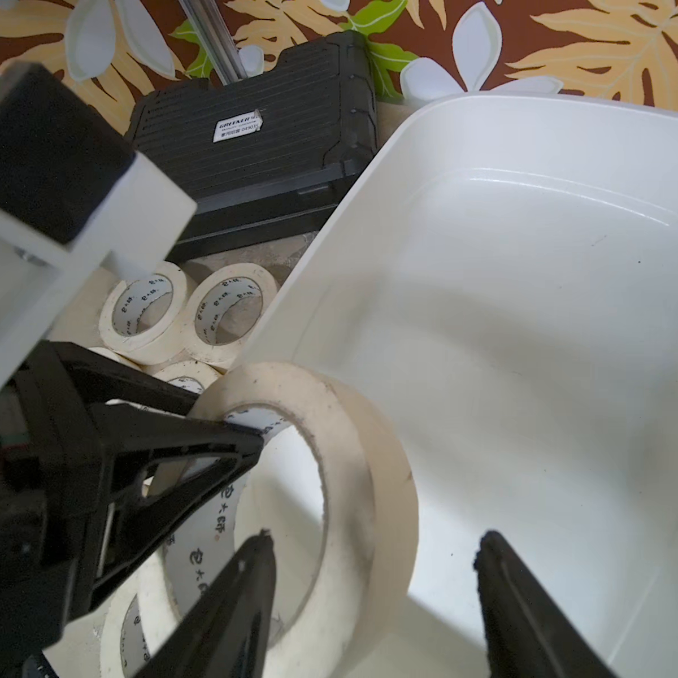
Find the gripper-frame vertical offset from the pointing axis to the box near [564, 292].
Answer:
The up/down move of the end effector in its own frame that lines it up with the box near [564, 292] is 38 millimetres down.
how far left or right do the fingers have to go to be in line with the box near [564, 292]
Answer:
The sideways correction needed to align the end effector with the box near [564, 292] is 183 millimetres right.
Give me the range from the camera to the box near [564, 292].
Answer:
Measured from the camera, the box near [564, 292] is 365 millimetres away.
